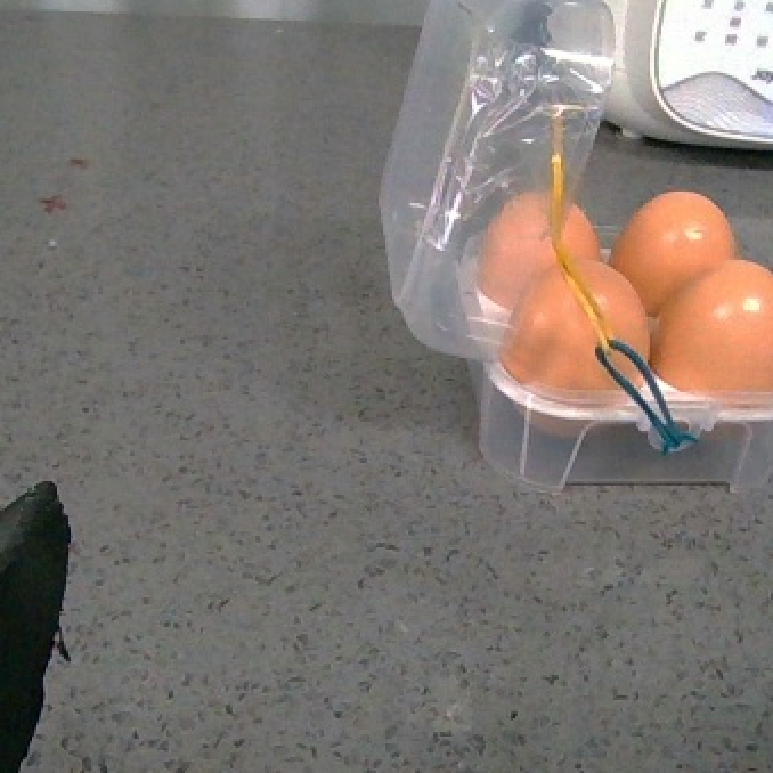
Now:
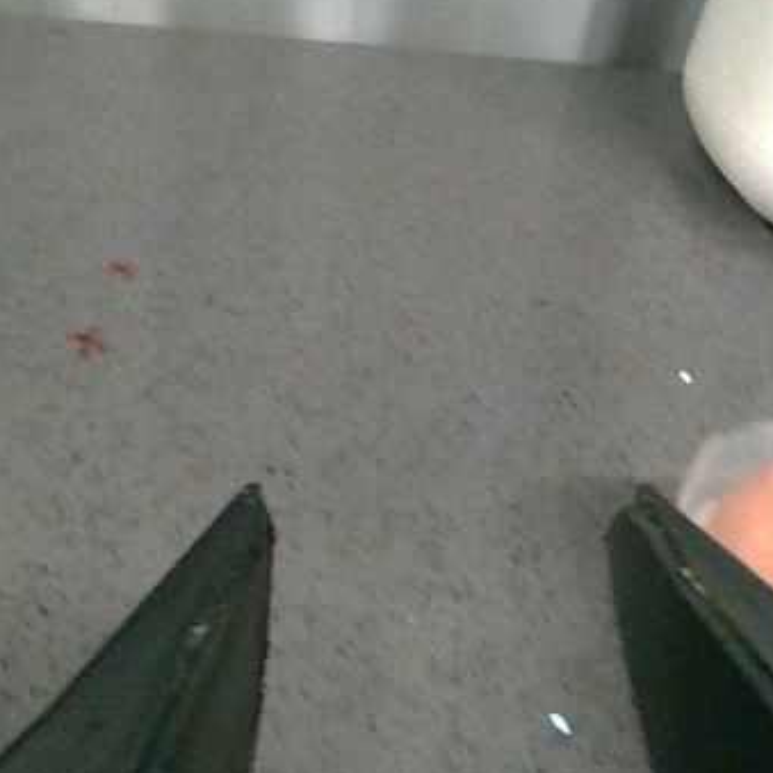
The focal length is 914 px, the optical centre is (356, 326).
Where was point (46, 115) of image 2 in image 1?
[20, 72]
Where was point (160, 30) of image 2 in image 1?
[118, 17]
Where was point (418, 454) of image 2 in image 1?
[295, 258]
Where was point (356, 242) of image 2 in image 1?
[267, 143]
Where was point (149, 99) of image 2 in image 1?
[106, 60]
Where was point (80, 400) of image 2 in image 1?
[42, 234]
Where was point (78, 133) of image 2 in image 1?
[46, 82]
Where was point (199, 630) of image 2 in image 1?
on the gripper
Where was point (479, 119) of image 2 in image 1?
[384, 67]
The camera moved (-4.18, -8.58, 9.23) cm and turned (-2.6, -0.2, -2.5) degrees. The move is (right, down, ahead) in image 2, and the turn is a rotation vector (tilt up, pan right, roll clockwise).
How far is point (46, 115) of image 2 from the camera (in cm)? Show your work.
In image 1: (20, 72)
Lens distortion: small
Corrected for the turn = (20, 72) rotated by (2.6, 0.2, 2.5) degrees = (31, 12)
Parallax in y = 12 - 115 = -103 px
Pixels from centre = 12 - 326 = -314 px
Depth = (focal length * move down - pixels from centre * move ahead) / parallax = (914 * (-8.58) - (-314) * 9.23) / (-103) = (-7842.12 - (-2898.22)) / (-103) = -4943.9 / (-103) = 48.0 cm
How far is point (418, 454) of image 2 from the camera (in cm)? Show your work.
In image 1: (295, 258)
Lens distortion: small
Corrected for the turn = (295, 258) rotated by (2.6, 0.2, 2.5) degrees = (302, 214)
Parallax in y = 214 - 454 = -240 px
Pixels from centre = 214 - 326 = -112 px
Depth = (focal length * move down - pixels from centre * move ahead) / parallax = (914 * (-8.58) - (-112) * 9.23) / (-240) = (-7842.12 - (-1033.76)) / (-240) = -6808.36 / (-240) = 28.4 cm
